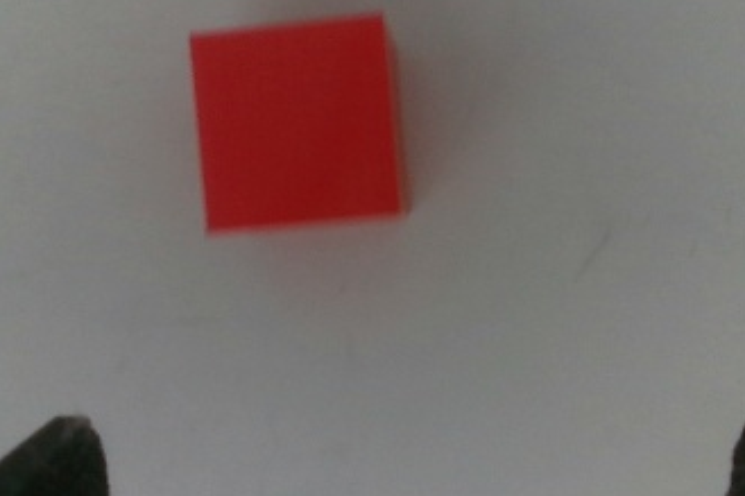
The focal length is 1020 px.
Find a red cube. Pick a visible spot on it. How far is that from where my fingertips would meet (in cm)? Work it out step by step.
Where the fingertips would meet: pixel (417, 490), depth ≈ 11.9 cm
Red cube: pixel (295, 123), depth ≈ 23.7 cm
Forward = object depth - fingertip depth = 23.7 - 11.9 = 11.8 cm
Right of the fingertips ≈ -2.2 cm
Down from the fingertips ≈ -5.3 cm
Total distance = sqrt(forward^2 + right^2 + down^2) = sqrt(11.8^2 + (-2.2)^2 + (-5.3)^2) = 13.1 cm
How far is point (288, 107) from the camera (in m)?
0.24
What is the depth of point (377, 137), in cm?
23.6
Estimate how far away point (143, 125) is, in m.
0.31
